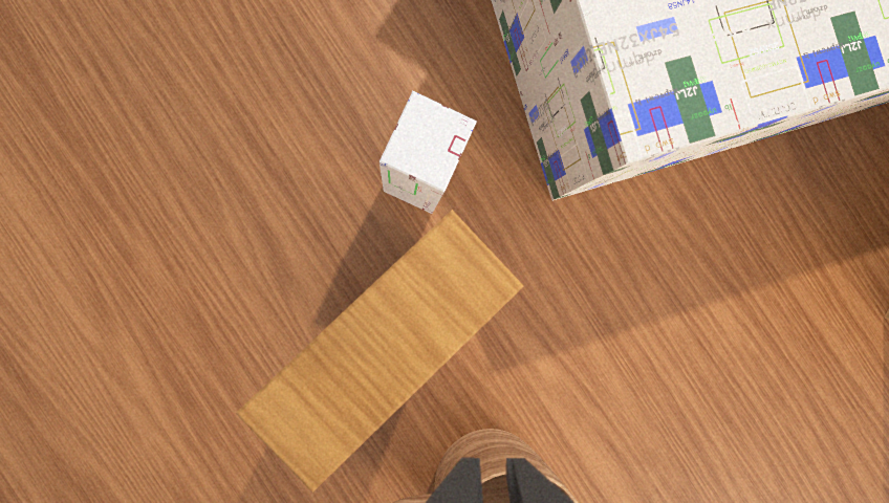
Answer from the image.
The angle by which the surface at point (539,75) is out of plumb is 0 deg.
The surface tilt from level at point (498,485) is 0 deg.
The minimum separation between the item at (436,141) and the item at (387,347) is 0.8 in.
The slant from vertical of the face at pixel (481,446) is 1 deg.
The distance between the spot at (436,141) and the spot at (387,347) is 4.9 in.
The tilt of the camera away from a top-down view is 6 deg.
